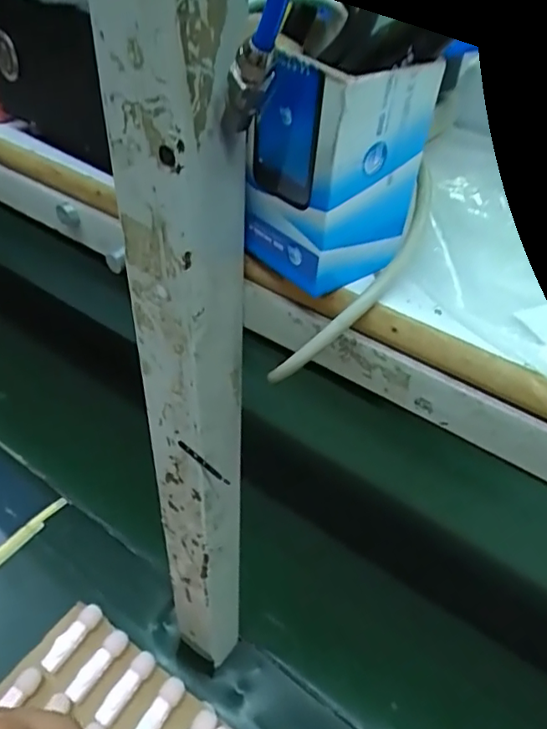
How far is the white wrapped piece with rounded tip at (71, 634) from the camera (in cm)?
53.7
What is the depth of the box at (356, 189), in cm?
23.8
